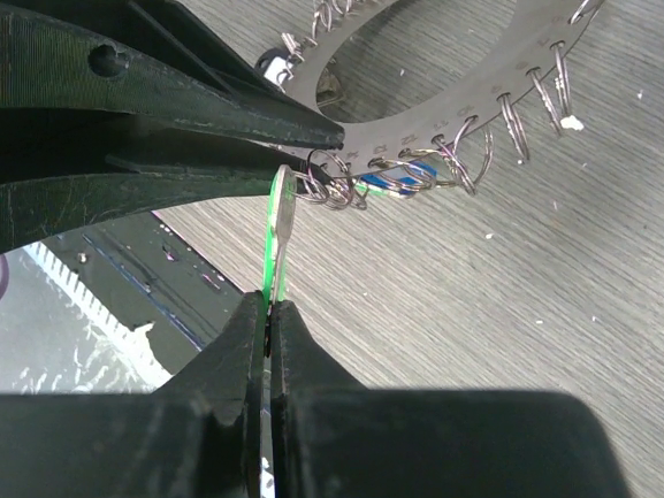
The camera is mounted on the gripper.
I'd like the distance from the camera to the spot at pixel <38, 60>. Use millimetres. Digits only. 103
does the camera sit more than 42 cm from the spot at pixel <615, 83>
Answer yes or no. no
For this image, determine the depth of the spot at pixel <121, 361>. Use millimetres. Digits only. 404
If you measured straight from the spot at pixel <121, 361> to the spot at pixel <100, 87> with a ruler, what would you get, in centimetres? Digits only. 34
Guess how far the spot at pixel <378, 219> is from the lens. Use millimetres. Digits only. 283
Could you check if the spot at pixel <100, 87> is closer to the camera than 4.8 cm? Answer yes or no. no
